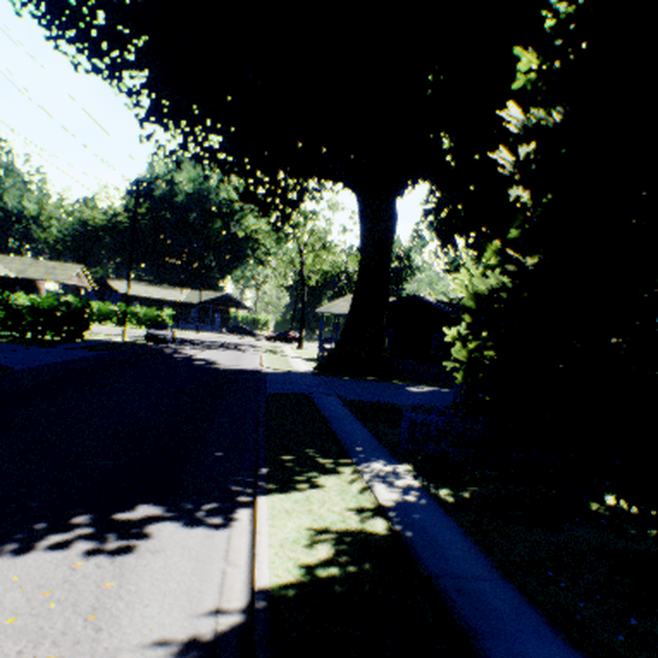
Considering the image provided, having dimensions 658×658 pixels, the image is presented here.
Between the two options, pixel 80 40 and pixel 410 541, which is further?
pixel 80 40

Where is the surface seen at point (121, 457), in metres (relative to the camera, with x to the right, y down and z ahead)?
(-4.11, 2.61, 11.05)

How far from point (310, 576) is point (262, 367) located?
29123 mm

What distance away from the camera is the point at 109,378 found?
73.4 ft

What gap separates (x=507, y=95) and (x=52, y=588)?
90.5 feet

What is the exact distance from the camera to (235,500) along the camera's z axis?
917 cm

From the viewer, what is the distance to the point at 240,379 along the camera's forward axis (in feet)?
88.4

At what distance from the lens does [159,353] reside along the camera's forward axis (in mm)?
37045

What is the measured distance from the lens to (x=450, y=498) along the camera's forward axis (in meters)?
10.5

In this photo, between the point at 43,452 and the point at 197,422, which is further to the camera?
the point at 197,422

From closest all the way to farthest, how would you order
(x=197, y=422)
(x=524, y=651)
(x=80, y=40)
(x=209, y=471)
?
(x=524, y=651) < (x=209, y=471) < (x=197, y=422) < (x=80, y=40)

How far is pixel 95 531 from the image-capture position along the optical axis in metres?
7.32

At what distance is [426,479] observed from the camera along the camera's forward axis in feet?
38.8

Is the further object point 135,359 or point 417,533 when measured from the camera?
point 135,359

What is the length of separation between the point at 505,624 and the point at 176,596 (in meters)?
3.56

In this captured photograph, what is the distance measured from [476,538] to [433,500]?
1824mm

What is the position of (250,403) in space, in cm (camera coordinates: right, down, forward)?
(-280, 281, 1993)

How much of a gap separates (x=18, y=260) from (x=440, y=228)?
46.7 meters

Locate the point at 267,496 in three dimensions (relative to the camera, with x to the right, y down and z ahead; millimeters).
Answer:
(-1018, 2867, 9154)

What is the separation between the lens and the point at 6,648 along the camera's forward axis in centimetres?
468

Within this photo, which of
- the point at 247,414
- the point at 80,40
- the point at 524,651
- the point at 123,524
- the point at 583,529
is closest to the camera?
the point at 524,651

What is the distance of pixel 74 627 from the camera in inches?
200

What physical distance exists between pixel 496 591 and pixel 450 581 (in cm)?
57
